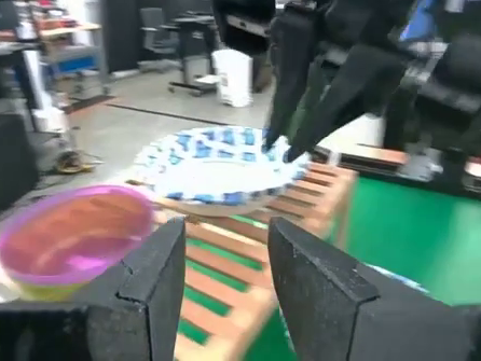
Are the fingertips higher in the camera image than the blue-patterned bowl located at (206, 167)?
No.
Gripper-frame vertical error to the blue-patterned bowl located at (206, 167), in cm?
Down 8.5 centimetres.
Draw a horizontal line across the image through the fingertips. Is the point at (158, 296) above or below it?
Below.
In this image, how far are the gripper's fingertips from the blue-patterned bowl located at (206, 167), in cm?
31.4 centimetres.
